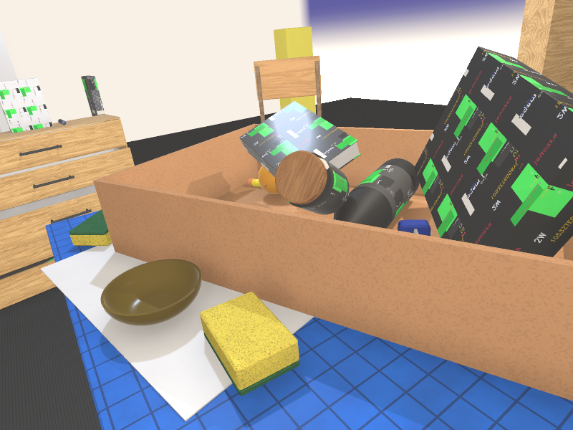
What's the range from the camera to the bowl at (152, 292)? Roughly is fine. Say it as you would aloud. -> forty-nine centimetres
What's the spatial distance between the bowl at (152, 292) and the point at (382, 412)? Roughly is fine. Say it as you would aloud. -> thirty-one centimetres
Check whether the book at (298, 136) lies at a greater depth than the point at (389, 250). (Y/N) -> Y
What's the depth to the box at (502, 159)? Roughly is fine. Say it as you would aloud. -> forty centimetres
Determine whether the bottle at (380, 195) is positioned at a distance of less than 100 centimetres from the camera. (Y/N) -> Y
